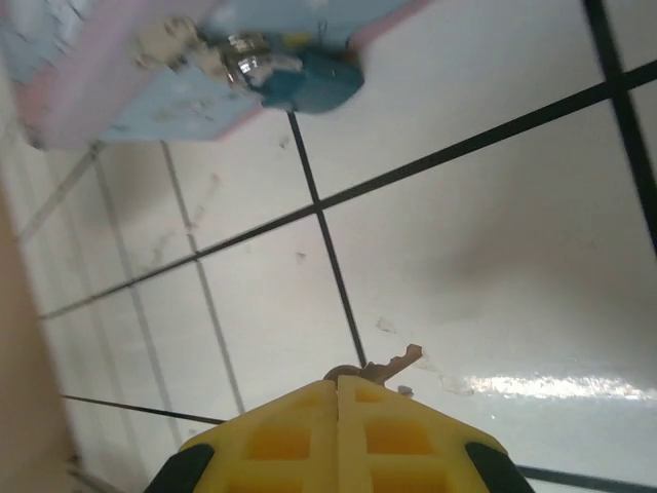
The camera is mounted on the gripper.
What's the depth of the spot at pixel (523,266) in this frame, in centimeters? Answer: approx. 11.3 centimeters
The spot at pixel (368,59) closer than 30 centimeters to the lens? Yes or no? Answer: yes
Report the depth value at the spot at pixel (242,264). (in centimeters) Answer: approx. 20.0 centimeters
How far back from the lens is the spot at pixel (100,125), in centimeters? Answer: approx. 13.3 centimeters
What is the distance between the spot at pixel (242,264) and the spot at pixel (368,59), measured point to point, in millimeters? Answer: approx. 111 millimeters
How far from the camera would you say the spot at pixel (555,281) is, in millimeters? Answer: approx. 108 millimeters
